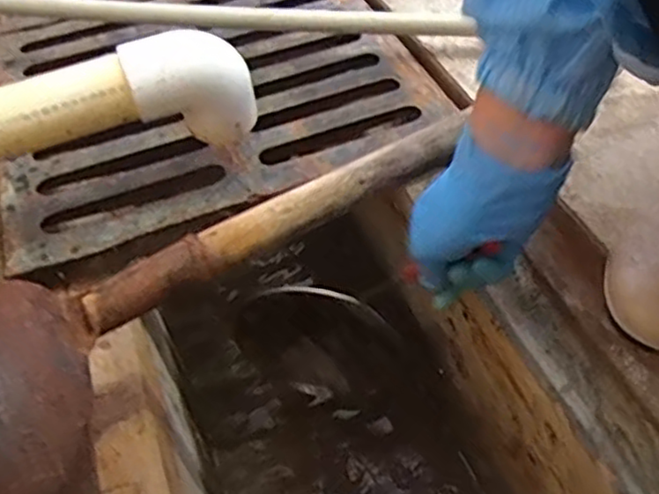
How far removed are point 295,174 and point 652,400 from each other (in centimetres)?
30.8

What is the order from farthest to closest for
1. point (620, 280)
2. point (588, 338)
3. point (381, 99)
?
point (381, 99)
point (588, 338)
point (620, 280)

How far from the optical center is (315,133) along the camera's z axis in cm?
61.4

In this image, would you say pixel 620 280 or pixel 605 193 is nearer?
pixel 620 280

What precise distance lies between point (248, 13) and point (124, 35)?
0.166 m

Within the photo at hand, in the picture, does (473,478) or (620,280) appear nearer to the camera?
(620,280)

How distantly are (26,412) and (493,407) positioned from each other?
37.8 cm

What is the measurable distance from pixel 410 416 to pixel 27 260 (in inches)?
17.32

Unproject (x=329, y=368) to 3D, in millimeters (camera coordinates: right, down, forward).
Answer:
(1, 127, 755)

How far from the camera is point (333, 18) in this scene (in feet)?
2.166

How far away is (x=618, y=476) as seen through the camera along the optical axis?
0.441 m

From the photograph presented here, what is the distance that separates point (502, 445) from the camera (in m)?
0.613

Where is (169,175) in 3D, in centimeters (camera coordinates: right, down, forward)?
(-13.5, -6.2, 58.6)

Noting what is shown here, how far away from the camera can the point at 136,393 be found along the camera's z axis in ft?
1.671

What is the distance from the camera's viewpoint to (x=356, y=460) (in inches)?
30.29

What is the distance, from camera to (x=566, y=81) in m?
0.363

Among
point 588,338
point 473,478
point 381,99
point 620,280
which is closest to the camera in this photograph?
point 620,280

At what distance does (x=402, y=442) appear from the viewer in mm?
771

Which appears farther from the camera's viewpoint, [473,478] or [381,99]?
[473,478]

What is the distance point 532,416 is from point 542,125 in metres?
0.239

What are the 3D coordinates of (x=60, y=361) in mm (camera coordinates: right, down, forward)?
(-152, 63, 399)

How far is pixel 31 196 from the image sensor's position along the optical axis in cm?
58.6

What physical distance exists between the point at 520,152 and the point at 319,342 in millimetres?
438
